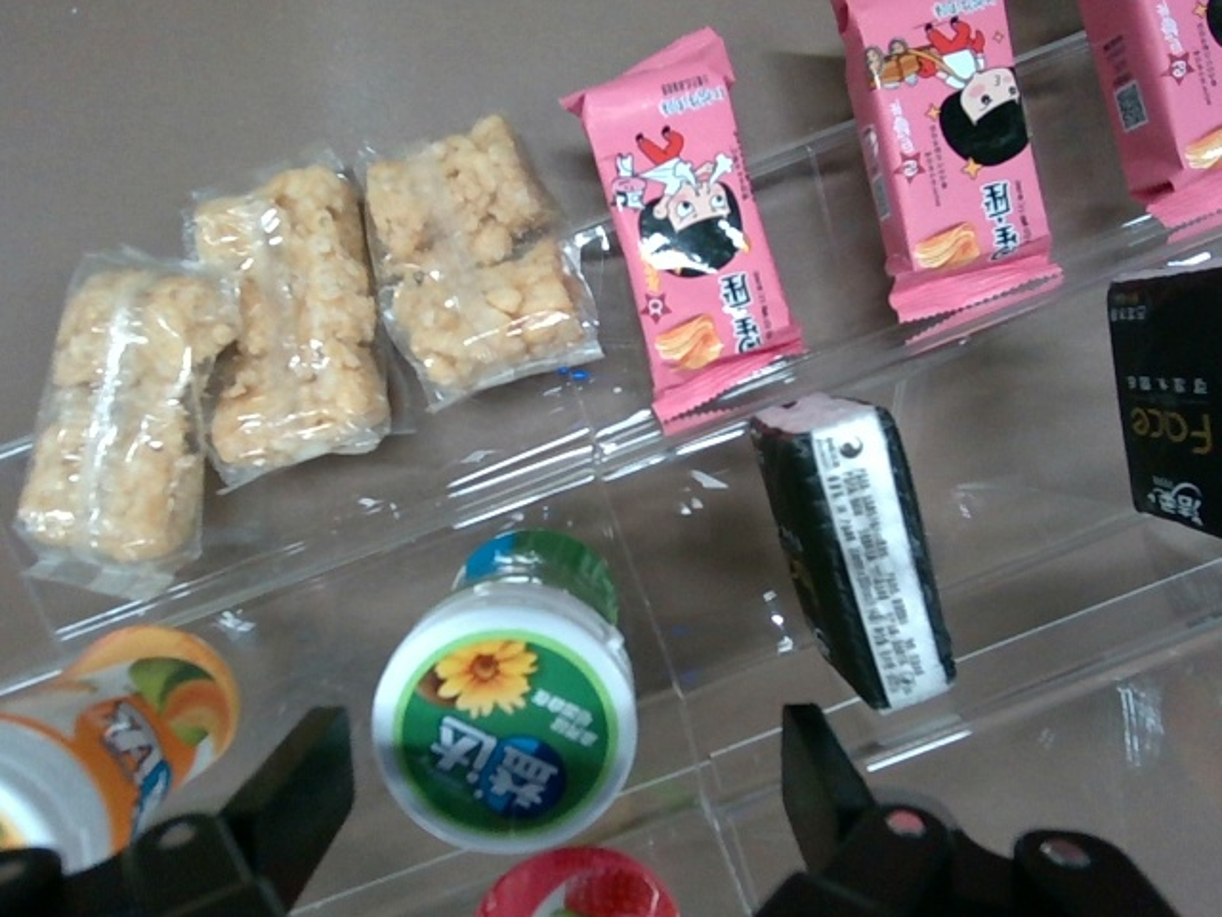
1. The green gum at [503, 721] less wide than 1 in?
No
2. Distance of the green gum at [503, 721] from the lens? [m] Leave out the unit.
0.149
